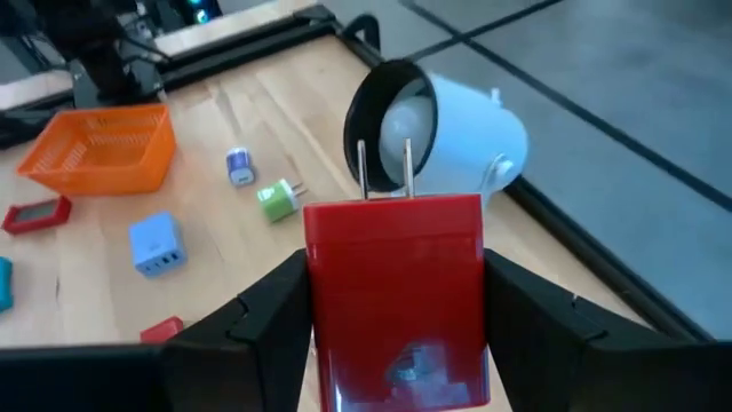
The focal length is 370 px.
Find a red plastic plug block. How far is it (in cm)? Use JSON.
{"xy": [396, 291], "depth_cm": 9.0}
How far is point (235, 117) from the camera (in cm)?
55.0
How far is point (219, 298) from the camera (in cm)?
37.6
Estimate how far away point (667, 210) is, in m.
1.411
